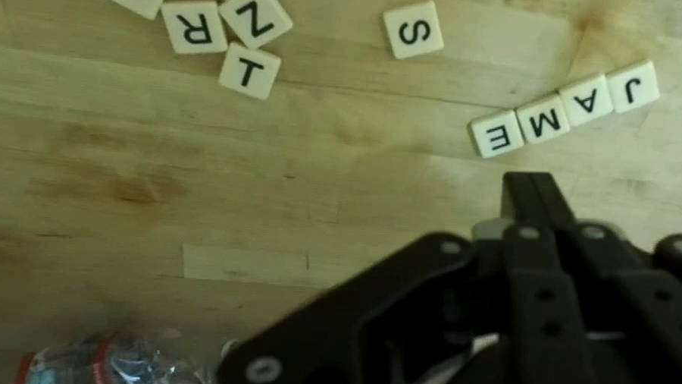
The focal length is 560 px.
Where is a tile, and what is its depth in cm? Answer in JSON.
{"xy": [254, 13], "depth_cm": 19.1}
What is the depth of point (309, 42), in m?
0.20
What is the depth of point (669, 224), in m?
0.28
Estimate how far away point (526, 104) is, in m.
0.23
